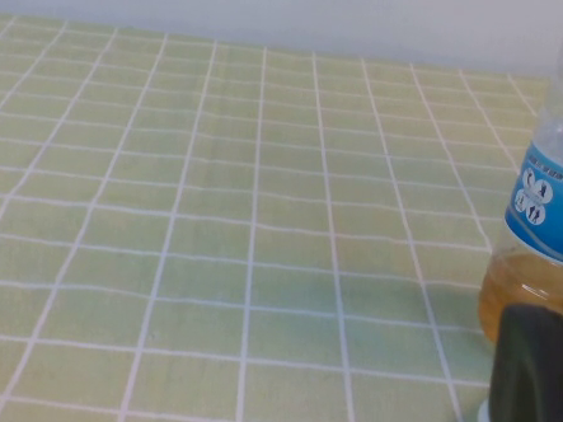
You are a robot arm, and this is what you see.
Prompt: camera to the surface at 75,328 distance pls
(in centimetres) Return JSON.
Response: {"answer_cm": 35.2}

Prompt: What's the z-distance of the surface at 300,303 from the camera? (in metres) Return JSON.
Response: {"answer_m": 0.389}

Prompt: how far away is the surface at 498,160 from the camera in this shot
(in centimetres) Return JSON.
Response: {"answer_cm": 56.6}

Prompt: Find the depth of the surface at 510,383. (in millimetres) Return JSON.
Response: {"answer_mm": 100}

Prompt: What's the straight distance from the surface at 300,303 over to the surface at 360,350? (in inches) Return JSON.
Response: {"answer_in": 1.6}

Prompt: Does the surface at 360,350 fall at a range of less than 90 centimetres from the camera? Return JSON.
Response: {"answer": true}

